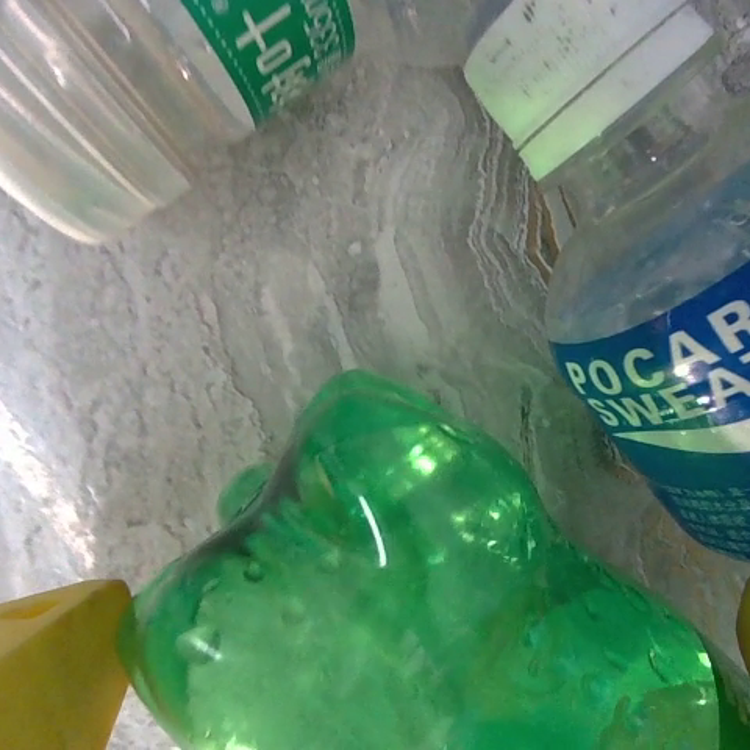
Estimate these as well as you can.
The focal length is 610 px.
Which side of the blue-labelled bottle at (x=738, y=321), right or left as the camera sees it, would you poke so that it slides closer to the green bottle at (x=388, y=597)?

right

Which direction, right or left, would the green bottle at (x=388, y=597) need to go to end up on the other side of the blue-labelled bottle at (x=738, y=321) as seen by the camera?

right

If you swept your eyes down from the top edge of the picture, which of the green bottle at (x=388, y=597) or the blue-labelled bottle at (x=738, y=321) would you come to first?

the blue-labelled bottle

